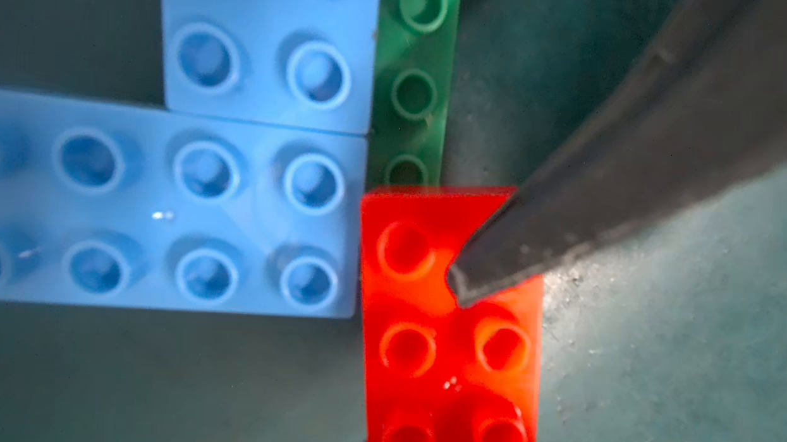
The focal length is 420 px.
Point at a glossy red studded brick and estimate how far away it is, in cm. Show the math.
Location: (453, 362)
Edges: (365, 371), (538, 369)
Span in pixels = sqrt((538 - 365)^2 + (371 - 369)^2) = 173 px
Real span ≈ 3.4 cm
Distance from the camera = focal length * real span / span in pixels = 420 * 3.4 / 173 = 8.3 cm
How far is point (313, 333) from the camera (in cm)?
11.8
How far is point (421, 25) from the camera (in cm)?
8.9
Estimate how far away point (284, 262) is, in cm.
8.1
